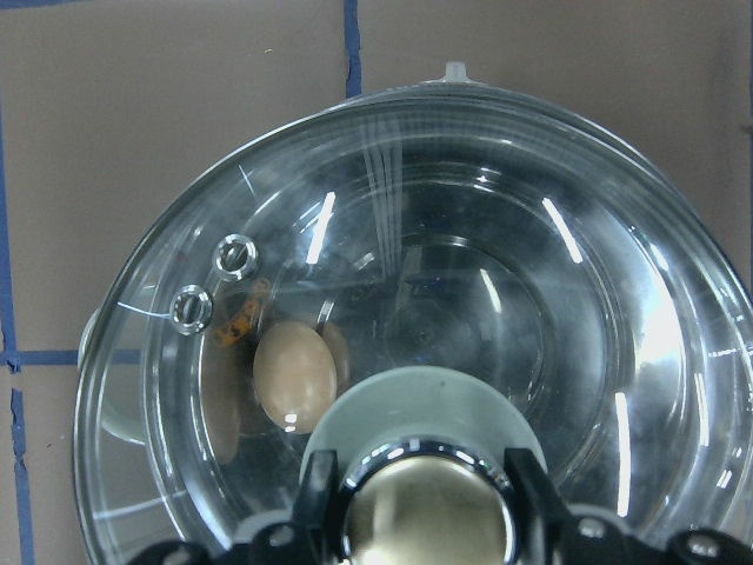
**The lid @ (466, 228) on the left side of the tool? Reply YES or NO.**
NO

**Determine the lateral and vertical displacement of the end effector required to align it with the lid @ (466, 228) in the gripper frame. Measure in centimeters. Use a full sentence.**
The in-plane displacement from the gripper axis to the lid @ (466, 228) amounts to 3.3 cm to the right and 7.1 cm up.

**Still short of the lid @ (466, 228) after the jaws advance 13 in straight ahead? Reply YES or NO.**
NO

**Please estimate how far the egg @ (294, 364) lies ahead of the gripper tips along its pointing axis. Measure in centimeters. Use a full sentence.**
Moving straight along its axis, the tool tip reaches the level of the egg @ (294, 364) after 11.8 cm.

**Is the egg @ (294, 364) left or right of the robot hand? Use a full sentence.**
Relative to the end effector, the egg @ (294, 364) falls on the left.

